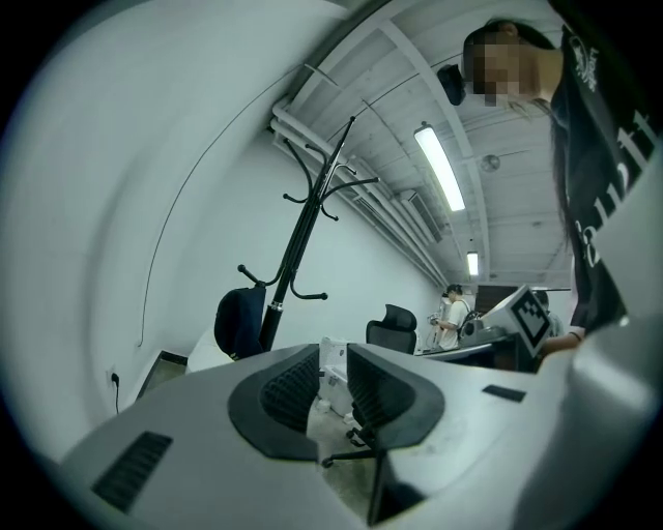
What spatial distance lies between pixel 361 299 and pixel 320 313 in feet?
2.374

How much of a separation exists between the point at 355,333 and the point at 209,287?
1.987 metres

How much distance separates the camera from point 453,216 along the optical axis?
83.46 inches

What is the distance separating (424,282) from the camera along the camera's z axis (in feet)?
12.435

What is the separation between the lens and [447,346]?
63.14 inches

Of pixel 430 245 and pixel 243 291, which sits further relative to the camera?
pixel 430 245

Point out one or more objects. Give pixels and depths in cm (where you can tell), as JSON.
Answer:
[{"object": "stand", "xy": [295, 249], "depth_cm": 48.5}, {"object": "person", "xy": [453, 315]}]

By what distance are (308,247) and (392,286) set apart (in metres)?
1.844

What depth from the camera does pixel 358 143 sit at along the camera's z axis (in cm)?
160.1

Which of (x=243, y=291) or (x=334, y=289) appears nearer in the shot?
(x=243, y=291)

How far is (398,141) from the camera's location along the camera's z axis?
4.621ft

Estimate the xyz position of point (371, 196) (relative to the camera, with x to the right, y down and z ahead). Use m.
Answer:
(0.537, -0.971, 2.034)

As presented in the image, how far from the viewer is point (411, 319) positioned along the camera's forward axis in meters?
1.102

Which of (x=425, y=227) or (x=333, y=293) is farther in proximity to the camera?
(x=425, y=227)

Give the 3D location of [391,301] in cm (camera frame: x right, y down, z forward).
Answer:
(110.2, 68.2, 281.2)

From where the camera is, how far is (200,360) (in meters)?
0.706

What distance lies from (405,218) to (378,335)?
199.4 centimetres

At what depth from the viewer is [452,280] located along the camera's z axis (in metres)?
3.921
